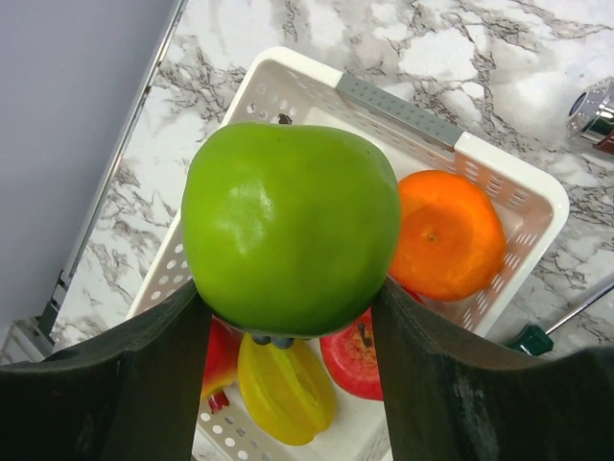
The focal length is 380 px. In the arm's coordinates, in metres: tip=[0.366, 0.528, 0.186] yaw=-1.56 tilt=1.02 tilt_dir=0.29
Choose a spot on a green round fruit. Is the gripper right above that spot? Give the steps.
Green round fruit: at (288, 226)
Spot straight below the gripper: (294, 282)
Error right in the picture ≈ 0.023 m
Error up in the picture ≈ 0.017 m
Picture right, in the arm's axes = (cos(yaw), sin(yaw)) = (cos(-1.56), sin(-1.56)) = (0.011, -1.000)
Picture up, in the arm's axes = (-sin(yaw), cos(yaw)) = (1.000, 0.011)
Move = error right · picture right + error up · picture up = 0.023 · (0.011, -1.000) + 0.017 · (1.000, 0.011) = (0.017, -0.023) m
New position = tip + move = (0.366, 0.528) + (0.017, -0.023) = (0.383, 0.505) m
Length of the move = √(0.017² + (-0.023)²) = 0.029 m
Lined up (within 0.02 m)? 0.029 ≥ 0.02, so no
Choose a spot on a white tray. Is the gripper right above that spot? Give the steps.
White tray: at (403, 110)
Spot straight below the gripper: (294, 282)
Error right in the picture ≈ 0.033 m
Error up in the picture ≈ 0.093 m
Picture right, in the arm's axes = (cos(yaw), sin(yaw)) = (cos(-1.56), sin(-1.56)) = (0.011, -1.000)
Picture up, in the arm's axes = (-sin(yaw), cos(yaw)) = (1.000, 0.011)
Move = error right · picture right + error up · picture up = 0.033 · (0.011, -1.000) + 0.093 · (1.000, 0.011) = (0.093, -0.032) m
New position = tip + move = (0.366, 0.528) + (0.093, -0.032) = (0.459, 0.496) m
Length of the move = √(0.093² + (-0.032)²) = 0.098 m
Lined up (within 0.02 m)? 0.098 ≥ 0.02, so no
